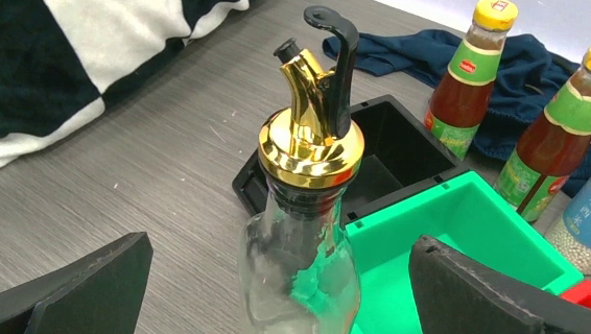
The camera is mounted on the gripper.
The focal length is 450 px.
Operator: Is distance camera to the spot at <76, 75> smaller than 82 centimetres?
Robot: yes
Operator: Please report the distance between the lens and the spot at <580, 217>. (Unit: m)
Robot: 0.394 metres
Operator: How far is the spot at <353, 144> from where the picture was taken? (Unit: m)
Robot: 0.146 metres
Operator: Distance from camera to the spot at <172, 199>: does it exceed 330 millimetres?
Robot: yes
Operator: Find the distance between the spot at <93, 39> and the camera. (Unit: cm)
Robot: 46.0 centimetres
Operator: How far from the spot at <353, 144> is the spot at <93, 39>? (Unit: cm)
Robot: 40.5 centimetres
